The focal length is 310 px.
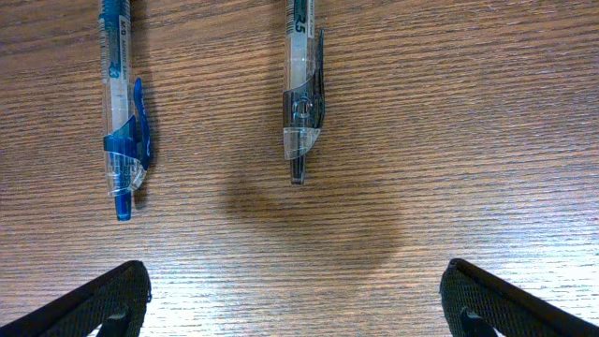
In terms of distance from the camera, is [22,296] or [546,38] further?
[22,296]

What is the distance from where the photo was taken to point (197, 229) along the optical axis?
0.123 m

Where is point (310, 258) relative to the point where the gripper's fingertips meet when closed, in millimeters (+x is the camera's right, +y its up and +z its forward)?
(4, -1, 23)

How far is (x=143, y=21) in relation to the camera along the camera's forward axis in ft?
0.394

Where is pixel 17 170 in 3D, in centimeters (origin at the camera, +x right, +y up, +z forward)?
(-12.4, -0.1, 13.1)

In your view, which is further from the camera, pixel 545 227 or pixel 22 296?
pixel 22 296

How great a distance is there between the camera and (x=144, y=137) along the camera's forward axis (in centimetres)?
12.0

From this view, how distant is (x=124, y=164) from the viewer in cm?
11.5

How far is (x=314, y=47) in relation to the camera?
0.106m

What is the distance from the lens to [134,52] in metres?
0.121

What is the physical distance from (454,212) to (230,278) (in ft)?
0.295

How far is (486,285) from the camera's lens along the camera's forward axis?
7.4cm

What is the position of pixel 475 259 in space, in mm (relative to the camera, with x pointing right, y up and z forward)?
(64, -33, 111)

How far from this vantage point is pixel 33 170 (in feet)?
0.428

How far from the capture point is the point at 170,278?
0.412 feet

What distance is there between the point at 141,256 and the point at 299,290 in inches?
2.65

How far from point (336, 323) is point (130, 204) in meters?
0.094

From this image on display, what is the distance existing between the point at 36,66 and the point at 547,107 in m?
0.200

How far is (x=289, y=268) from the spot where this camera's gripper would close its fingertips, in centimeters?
2.5

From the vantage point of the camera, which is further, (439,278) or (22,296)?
(22,296)

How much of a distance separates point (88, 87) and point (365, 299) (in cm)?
14.1

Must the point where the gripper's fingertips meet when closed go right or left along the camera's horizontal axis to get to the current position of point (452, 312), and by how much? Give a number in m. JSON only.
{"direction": "right", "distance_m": 0.046}

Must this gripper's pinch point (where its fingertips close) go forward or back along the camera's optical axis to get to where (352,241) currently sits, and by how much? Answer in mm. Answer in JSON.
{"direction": "forward", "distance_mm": 20}

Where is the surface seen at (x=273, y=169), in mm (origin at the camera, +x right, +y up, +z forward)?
(-11, 0, 117)

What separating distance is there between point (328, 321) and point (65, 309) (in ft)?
0.285
